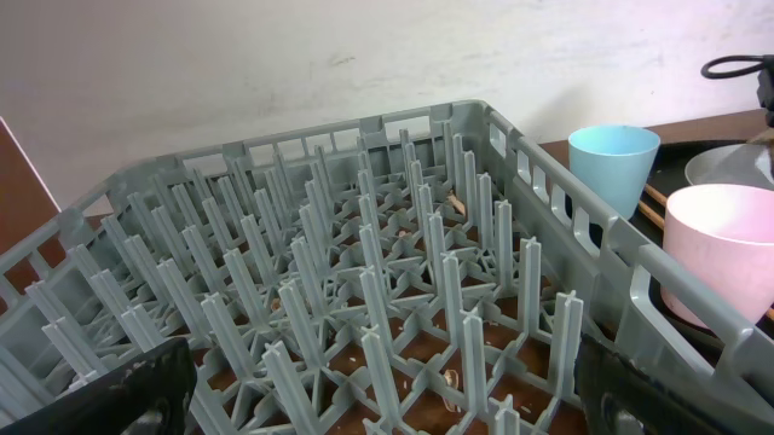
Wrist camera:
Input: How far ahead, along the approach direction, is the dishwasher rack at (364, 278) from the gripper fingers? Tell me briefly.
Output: 133 mm.
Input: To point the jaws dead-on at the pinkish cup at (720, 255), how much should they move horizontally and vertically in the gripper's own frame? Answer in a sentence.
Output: The sideways and vertical offset from the gripper's axis to the pinkish cup at (720, 255) is 205 mm right and 54 mm down.
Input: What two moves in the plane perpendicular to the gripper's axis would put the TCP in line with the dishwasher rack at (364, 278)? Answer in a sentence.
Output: To line the gripper up with the dishwasher rack at (364, 278) in its own frame, it should move 15 mm left and 69 mm down.
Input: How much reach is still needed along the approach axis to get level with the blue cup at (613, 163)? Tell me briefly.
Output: Roughly 271 mm ahead of the tips.
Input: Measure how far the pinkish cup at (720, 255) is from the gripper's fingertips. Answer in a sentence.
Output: The gap is 251 mm.
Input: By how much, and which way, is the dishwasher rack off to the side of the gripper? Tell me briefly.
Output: 15 mm left or so.
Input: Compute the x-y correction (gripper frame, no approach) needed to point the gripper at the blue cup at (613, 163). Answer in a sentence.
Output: The sideways and vertical offset from the gripper's axis to the blue cup at (613, 163) is 205 mm right and 39 mm down.
